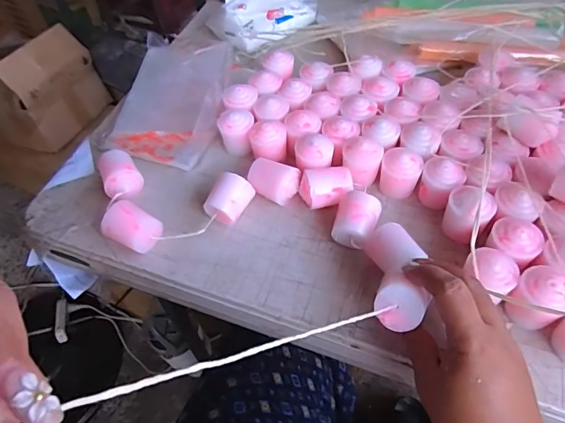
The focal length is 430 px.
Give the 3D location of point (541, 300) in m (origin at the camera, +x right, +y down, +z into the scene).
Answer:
(0.185, 0.063, 0.309)

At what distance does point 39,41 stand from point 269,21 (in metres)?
0.81

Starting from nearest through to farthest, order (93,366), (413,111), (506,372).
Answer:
(506,372)
(413,111)
(93,366)

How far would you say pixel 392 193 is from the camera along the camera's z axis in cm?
40.7

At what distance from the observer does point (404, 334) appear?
1.112ft

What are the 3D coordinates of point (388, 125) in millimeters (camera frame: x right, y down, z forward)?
(104, -84, 417)

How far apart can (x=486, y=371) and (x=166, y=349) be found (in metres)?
0.62

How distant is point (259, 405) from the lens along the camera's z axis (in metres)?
0.45

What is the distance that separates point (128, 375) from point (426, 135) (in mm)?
926

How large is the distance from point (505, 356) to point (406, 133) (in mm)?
218

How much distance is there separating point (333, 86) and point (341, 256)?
196 mm

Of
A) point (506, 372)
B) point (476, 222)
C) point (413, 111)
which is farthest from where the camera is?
point (413, 111)

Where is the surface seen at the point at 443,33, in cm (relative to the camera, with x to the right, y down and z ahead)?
(18.7, -20.7, 49.3)

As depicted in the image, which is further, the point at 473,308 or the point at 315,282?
the point at 315,282

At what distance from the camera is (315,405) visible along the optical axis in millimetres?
482

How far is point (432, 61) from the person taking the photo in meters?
0.52

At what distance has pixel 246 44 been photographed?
0.56 metres

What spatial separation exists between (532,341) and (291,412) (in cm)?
24.9

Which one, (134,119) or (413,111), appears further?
(134,119)

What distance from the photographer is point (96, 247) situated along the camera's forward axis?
405 millimetres

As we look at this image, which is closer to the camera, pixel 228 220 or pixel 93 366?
pixel 228 220

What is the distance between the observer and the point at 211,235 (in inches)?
15.74

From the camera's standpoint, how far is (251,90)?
0.46 metres
